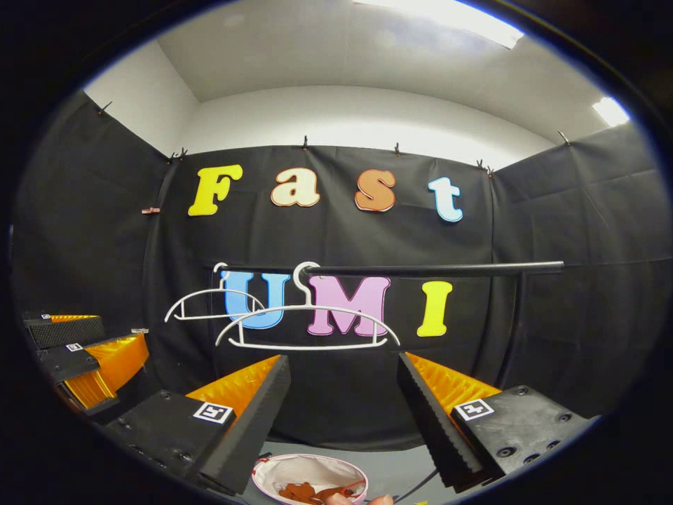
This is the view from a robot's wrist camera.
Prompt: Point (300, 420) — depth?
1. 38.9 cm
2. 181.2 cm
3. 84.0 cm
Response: 3

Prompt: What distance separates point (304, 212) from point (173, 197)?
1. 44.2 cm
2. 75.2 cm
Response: 2

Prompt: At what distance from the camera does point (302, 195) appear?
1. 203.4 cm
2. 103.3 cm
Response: 2

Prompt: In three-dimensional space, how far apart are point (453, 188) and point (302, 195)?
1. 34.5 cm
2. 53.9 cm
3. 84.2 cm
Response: 3

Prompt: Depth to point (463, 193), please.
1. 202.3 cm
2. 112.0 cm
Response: 2

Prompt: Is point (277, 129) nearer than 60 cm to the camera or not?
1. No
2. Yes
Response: 1

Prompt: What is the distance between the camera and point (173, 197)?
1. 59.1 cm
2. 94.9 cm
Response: 2

